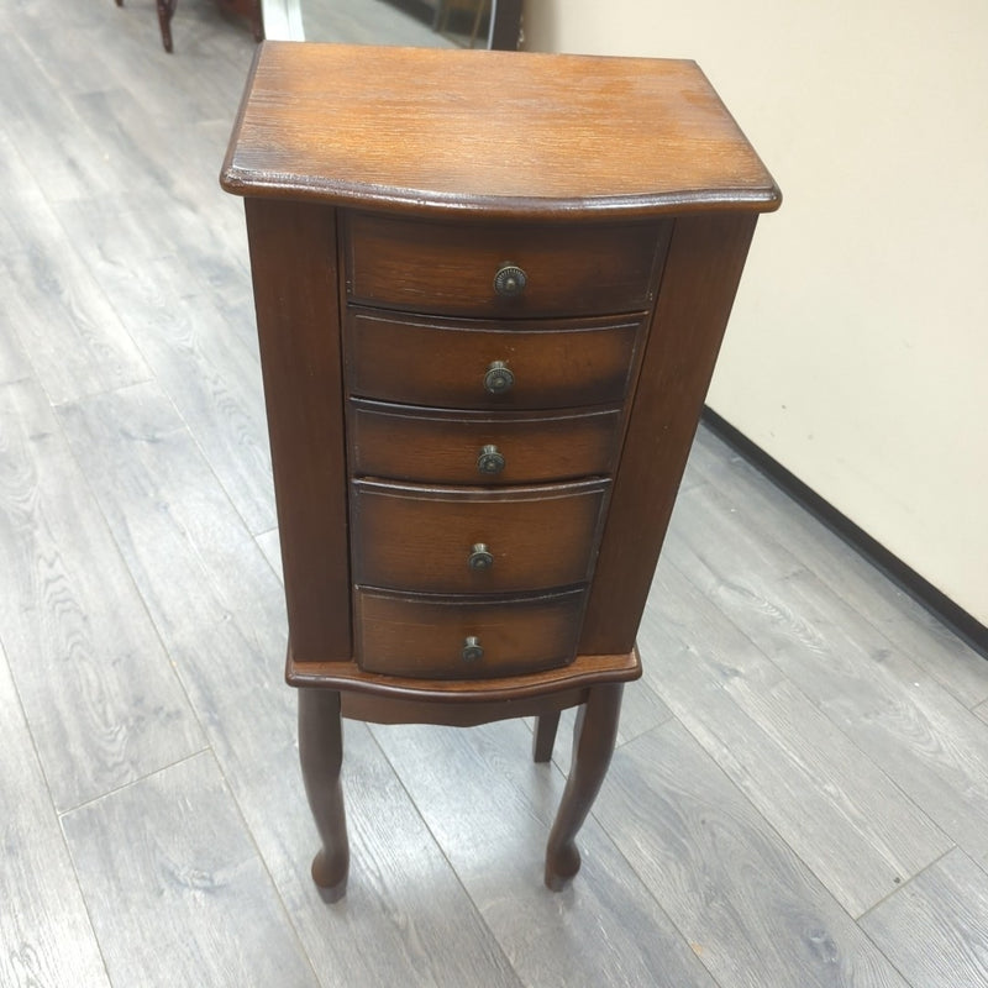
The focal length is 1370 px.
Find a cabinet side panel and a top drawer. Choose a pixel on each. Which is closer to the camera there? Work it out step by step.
Cabinet side panel: at (304, 418), depth ≈ 112.1 cm
Top drawer: at (494, 251), depth ≈ 101.8 cm
Compare the depths: 101.8 < 112.1
Closer: top drawer
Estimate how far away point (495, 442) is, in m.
1.14
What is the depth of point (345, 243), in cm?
102.3
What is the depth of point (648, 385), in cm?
112.9
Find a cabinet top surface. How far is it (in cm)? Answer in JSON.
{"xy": [488, 136], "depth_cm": 106.0}
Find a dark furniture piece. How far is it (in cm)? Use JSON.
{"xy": [481, 376], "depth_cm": 109.0}
